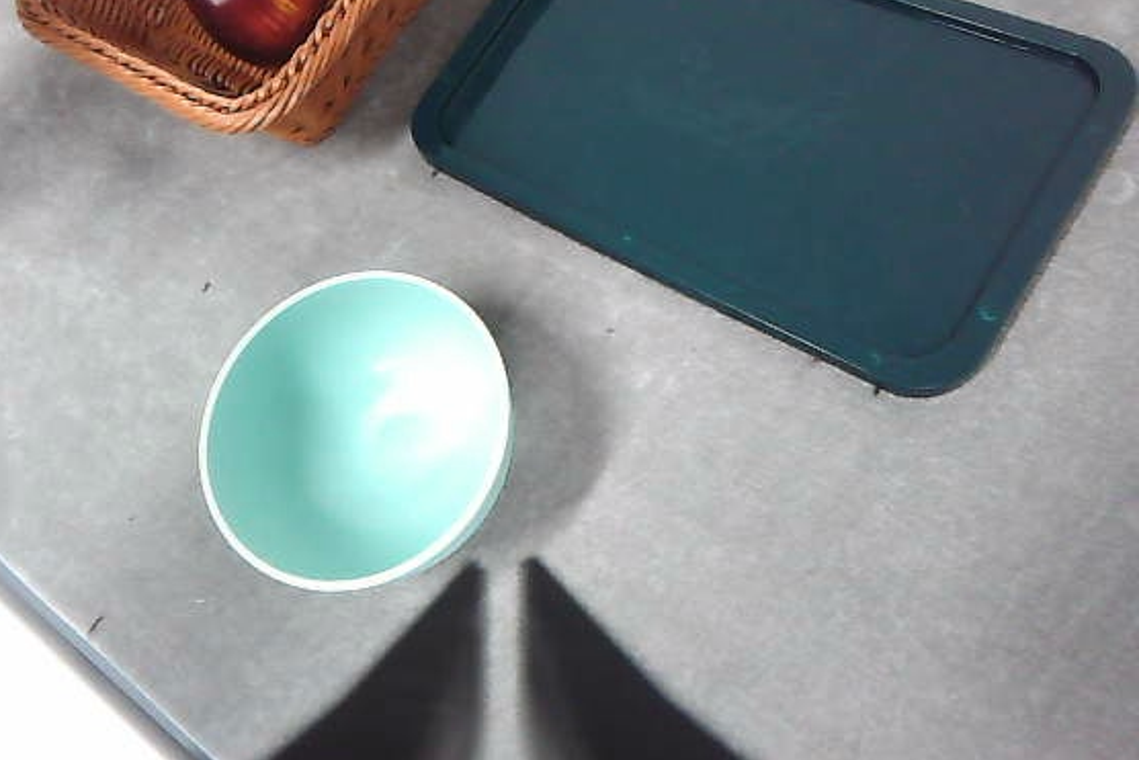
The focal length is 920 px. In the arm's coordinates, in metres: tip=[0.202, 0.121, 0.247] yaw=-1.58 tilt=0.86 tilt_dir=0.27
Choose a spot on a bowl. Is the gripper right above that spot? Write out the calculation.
Bowl: at (357, 429)
Where the gripper would land: (696, 727)
Offset right in the picture ~ -0.128 m
Offset up in the picture ~ 0.117 m
Picture right, in the arm's axes = (cos(yaw), sin(yaw)) = (cos(-1.58), sin(-1.58)) = (-0.009, -1.000)
Picture up, in the arm's axes = (-sin(yaw), cos(yaw)) = (1.000, -0.009)
Move = offset right * picture right + offset up * picture up = -0.128 * (-0.009, -1.000) + 0.117 * (1.000, -0.009) = (0.118, 0.127) m
Goal = tip + move = (0.202, 0.121) + (0.118, 0.127) = (0.320, 0.248) m
Distance to move = sqrt(0.118**2 + 0.127**2) = 0.173 m
Lined up (within 0.02 m)? 0.173 >= 0.02, so no
